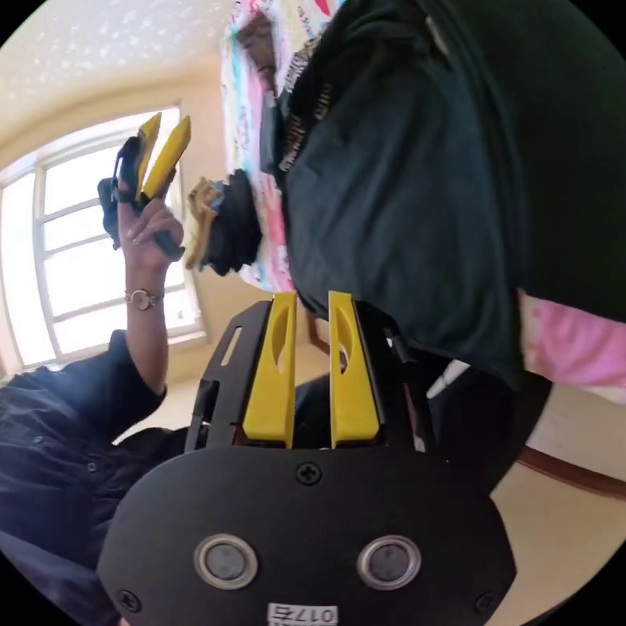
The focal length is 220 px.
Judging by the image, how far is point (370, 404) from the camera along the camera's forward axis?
0.223 feet

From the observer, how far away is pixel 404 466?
4.6cm

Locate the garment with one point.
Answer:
[436,182]

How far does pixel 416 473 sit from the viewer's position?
0.146 feet

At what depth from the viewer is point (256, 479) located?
0.044 meters

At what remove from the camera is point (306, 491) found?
4.2 centimetres

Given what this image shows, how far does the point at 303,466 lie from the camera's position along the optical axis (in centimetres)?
4.8

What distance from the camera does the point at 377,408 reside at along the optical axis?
6.7 cm

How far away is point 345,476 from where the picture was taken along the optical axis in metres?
0.045
